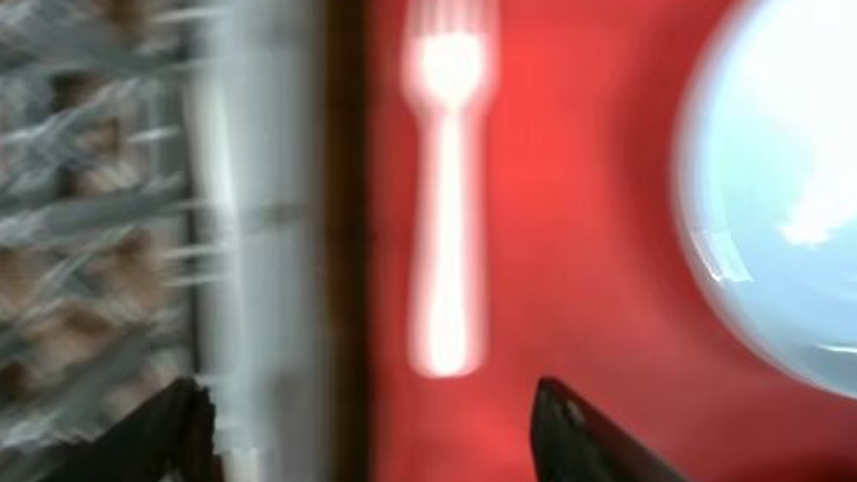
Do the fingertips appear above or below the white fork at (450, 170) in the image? Below.
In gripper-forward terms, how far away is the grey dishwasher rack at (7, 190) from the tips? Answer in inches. 4.7 in.
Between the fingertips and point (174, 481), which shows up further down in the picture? Point (174, 481).
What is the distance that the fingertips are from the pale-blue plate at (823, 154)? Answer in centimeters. 22.6 cm.
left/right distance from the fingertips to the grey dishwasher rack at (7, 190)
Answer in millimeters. 137 mm left.
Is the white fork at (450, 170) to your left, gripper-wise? No.
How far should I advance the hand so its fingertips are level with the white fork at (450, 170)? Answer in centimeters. 13.0 cm.
